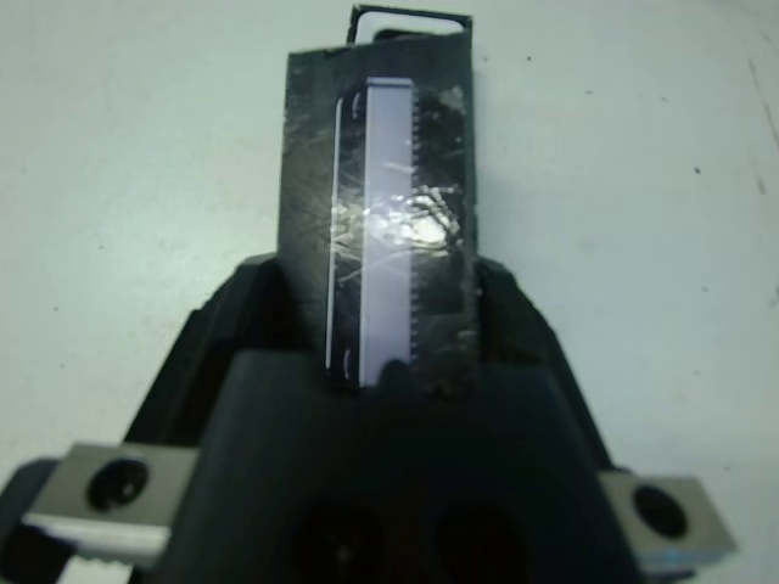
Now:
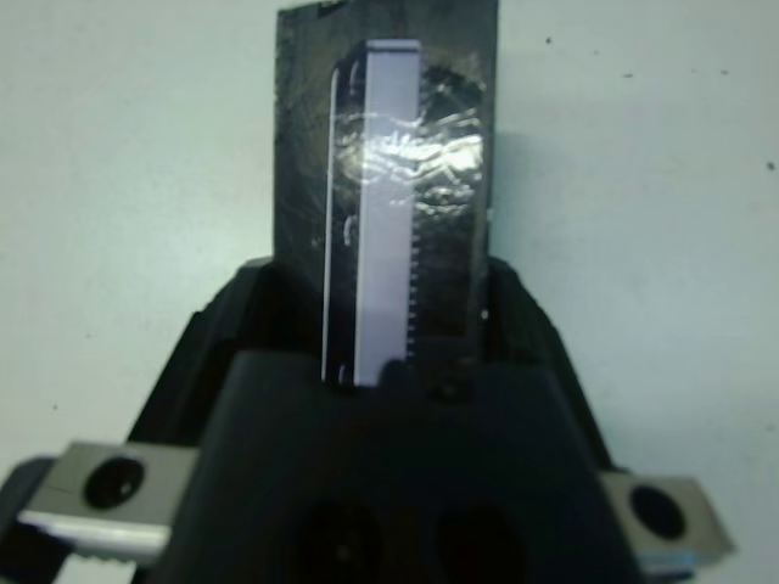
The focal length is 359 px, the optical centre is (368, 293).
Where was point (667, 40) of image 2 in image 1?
[619, 70]
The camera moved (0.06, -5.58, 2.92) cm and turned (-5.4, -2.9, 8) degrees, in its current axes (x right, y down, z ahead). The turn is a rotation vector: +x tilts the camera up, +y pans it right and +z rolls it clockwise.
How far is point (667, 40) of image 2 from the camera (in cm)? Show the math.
Same point in image 1: (619, 70)
Lens distortion: too large to triangulate
Estimated depth ≈ 16.1 cm
